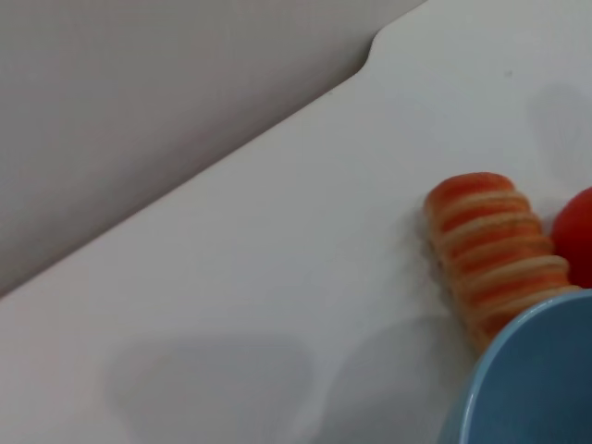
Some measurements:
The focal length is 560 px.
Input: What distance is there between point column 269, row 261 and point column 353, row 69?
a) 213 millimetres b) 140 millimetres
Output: a) 213 millimetres
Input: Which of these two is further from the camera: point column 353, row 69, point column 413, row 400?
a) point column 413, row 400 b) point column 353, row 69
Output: b) point column 353, row 69
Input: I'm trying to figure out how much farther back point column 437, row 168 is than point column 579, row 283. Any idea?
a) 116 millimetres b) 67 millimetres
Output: b) 67 millimetres
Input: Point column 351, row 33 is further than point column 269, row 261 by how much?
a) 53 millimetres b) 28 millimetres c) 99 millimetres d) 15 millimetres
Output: c) 99 millimetres
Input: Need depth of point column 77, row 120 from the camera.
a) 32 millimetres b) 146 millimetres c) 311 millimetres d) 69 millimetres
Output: c) 311 millimetres
